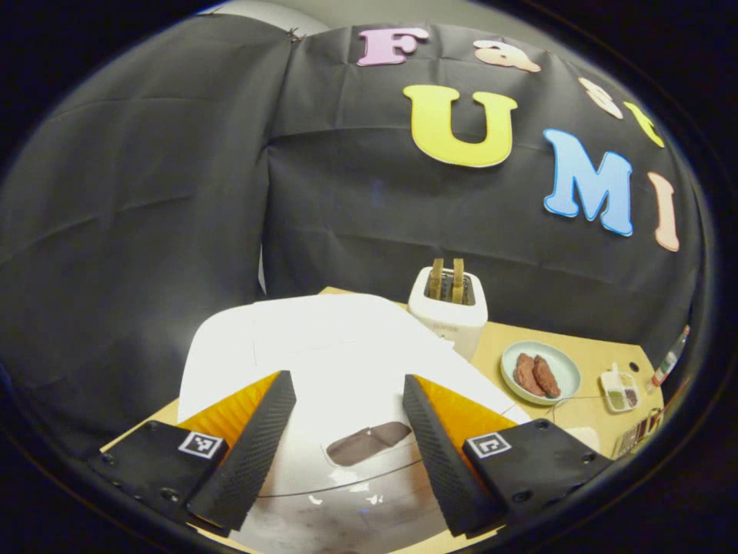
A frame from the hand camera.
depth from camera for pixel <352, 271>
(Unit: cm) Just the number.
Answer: 69.0
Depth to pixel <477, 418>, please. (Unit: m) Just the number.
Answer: 0.092
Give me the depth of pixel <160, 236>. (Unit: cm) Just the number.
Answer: 41.8
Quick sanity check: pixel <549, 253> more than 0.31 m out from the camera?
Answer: yes
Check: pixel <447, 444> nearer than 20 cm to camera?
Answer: yes
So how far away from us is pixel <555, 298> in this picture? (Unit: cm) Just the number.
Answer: 51.1
